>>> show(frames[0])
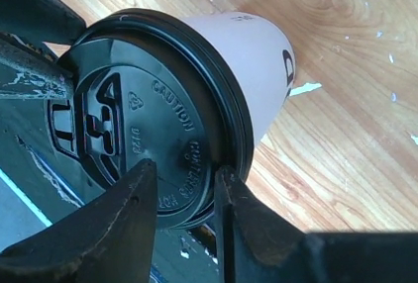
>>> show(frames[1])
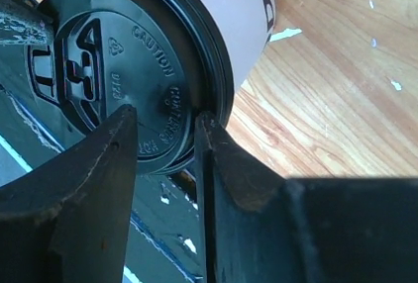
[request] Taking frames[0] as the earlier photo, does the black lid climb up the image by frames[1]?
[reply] yes
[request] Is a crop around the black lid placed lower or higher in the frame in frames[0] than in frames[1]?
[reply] lower
